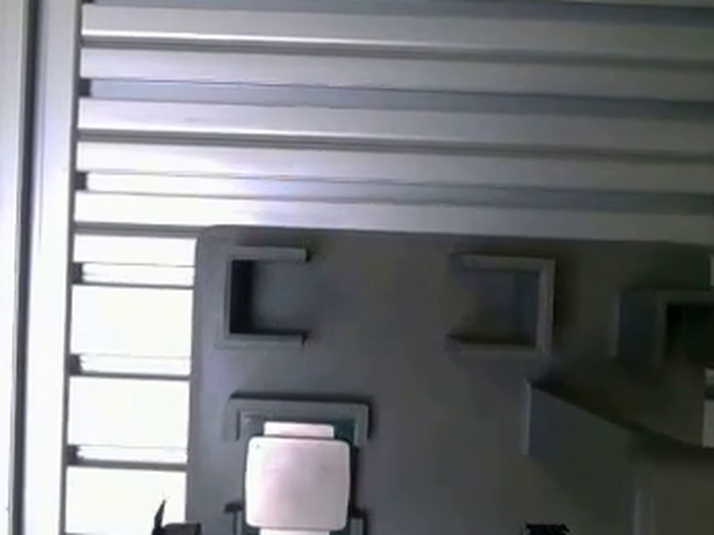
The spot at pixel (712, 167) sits 35.9 centimeters from the camera.
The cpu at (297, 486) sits 32.7 centimeters from the camera.
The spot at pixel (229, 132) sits 34.9 centimeters from the camera.
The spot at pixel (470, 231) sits 35.2 centimeters from the camera.
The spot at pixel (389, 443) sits 34.4 centimeters from the camera.
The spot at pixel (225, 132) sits 34.9 centimeters from the camera.
